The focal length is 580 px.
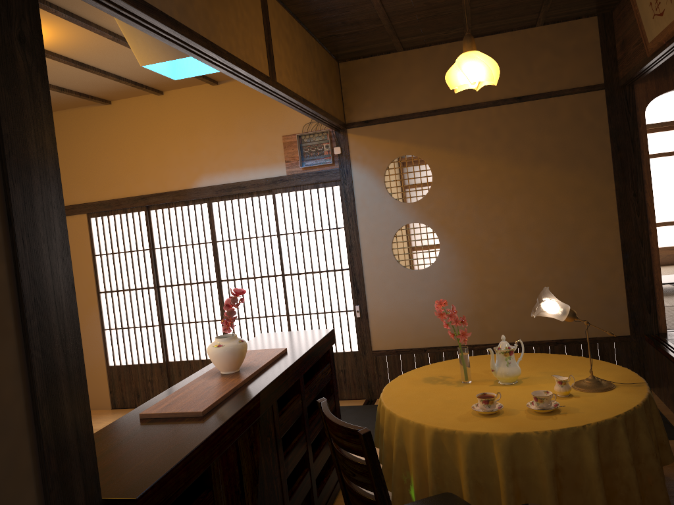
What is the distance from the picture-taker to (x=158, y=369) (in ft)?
19.0

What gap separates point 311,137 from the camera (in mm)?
5269

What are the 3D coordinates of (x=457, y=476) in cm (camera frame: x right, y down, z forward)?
(52, 103, 250)

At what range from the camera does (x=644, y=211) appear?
15.3 ft

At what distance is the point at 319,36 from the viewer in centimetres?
443

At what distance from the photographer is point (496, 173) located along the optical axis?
492cm

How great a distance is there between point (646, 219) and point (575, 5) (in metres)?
1.76

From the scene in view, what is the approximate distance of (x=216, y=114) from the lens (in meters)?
5.48

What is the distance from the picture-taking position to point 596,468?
2.35 metres

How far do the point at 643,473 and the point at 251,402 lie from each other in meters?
1.71

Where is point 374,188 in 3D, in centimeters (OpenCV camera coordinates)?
(33, -42, 517)

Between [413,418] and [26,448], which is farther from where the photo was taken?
[413,418]

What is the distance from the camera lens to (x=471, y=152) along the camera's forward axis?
4962 mm

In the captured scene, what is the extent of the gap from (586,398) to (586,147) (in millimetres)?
2676

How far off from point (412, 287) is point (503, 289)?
30.3 inches

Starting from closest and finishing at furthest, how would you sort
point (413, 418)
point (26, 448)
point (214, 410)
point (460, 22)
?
point (26, 448) < point (214, 410) < point (413, 418) < point (460, 22)

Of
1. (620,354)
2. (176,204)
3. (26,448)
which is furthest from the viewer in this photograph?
(176,204)

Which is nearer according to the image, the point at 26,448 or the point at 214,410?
the point at 26,448

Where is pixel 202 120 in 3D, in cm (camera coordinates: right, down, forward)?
(-127, -109, 552)

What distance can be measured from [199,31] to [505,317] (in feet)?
11.7

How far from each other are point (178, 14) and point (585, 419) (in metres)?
2.35

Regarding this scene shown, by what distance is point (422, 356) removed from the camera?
5143 millimetres

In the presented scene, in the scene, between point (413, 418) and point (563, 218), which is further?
point (563, 218)
